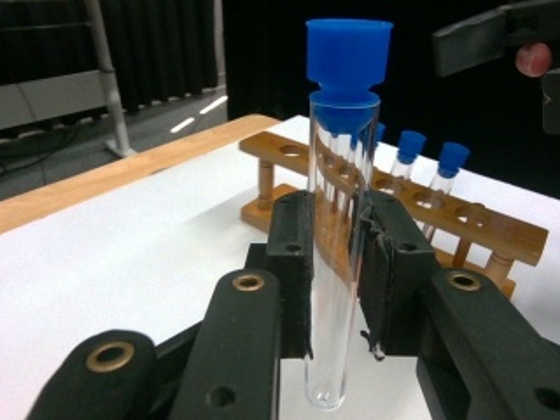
- For this image, determine the depth of point x=413, y=142. Answer in millimeters.
- 253 mm
- For this image, determine the depth of point x=487, y=144. Answer in millimeters.
- 895 mm
- For this image, determine the depth of point x=203, y=27. Answer in millimeters.
- 2408 mm
- For this image, determine the depth of point x=496, y=191. Answer in millimeters.
- 442 mm
- For this image, determine the depth of point x=111, y=244. Answer in millimeters.
- 345 mm
- For this image, determine the depth of point x=455, y=32. Answer in millimeters.
- 203 mm
